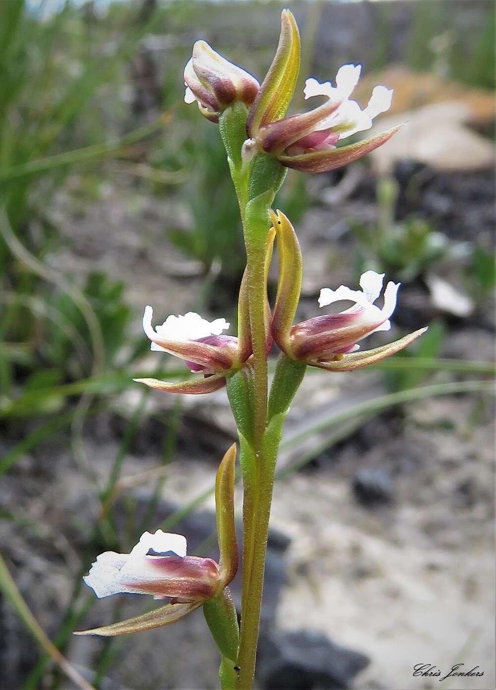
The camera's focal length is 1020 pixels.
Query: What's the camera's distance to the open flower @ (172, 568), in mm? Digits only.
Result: 62
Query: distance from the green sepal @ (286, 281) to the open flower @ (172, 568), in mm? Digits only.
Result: 19
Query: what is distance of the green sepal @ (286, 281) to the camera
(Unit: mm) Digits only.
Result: 64
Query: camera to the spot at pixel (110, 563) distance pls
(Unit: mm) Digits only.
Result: 61
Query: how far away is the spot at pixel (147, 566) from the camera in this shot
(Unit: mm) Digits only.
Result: 61
